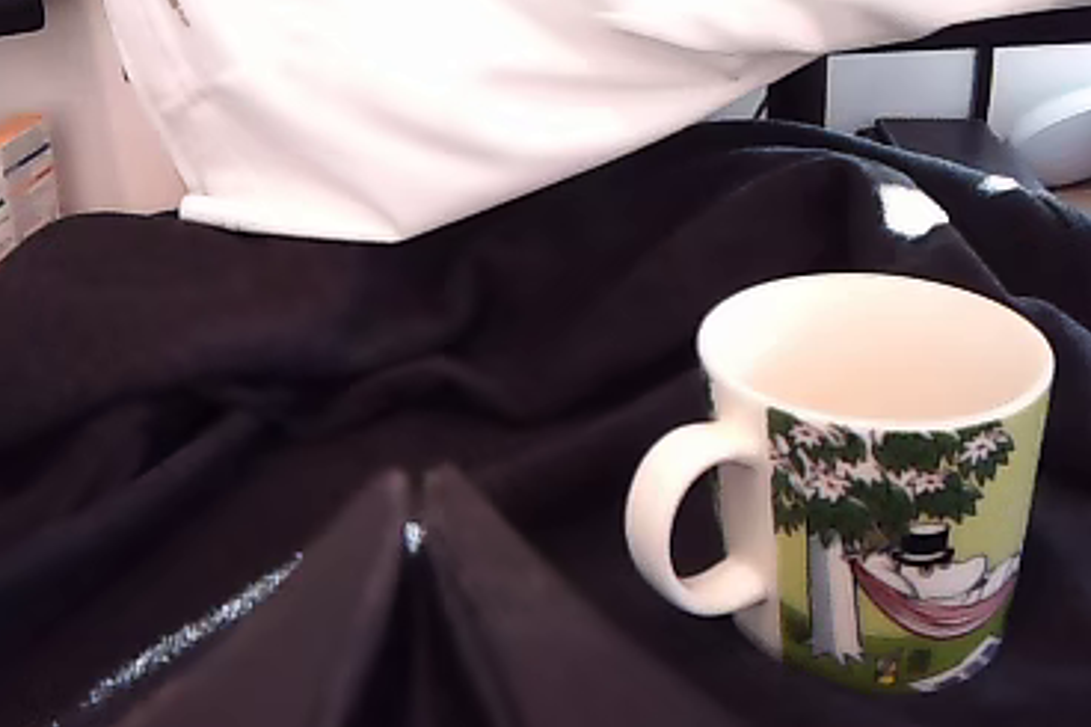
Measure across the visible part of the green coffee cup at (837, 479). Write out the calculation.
True size ~ 10.5 cm
Edge pixels: (792, 662), (888, 277)
Apparent size = sqrt((888 - 792)**2 + (662 - 277)**2) = 397 px
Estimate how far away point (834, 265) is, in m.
0.455
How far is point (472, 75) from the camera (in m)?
0.476
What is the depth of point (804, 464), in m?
0.313
